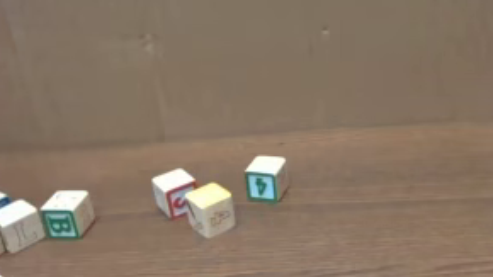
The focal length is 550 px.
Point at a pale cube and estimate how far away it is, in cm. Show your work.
Location: (174, 182)
Edges: (169, 171), (183, 213)
Span in pixels = √((183 − 169)² + (213 − 171)²) = 44 px
Real span ≈ 3.9 cm
Depth = focal length × real span / span in pixels = 550 × 3.9 / 44 = 48.8 cm
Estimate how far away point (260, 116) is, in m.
0.64
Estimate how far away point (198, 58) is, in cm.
60.7
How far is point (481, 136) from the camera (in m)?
0.59
